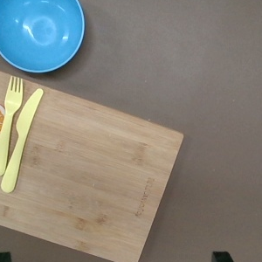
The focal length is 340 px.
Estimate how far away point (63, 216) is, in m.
0.552
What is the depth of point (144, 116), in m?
0.550
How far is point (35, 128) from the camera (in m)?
0.534
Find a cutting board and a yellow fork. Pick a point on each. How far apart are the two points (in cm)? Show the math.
Cutting board: at (88, 181), depth ≈ 54.6 cm
Yellow fork: at (6, 127), depth ≈ 52.7 cm
Difference in the image plane ≈ 15.3 cm
Depth difference = 54.6 - 52.7 = 1.9 cm
Distance = sqrt(difference in the image plane^2 + depth difference^2) = sqrt(15.3^2 + 1.9^2) = 15.4 cm
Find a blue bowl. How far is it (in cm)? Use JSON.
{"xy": [37, 23], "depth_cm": 51.8}
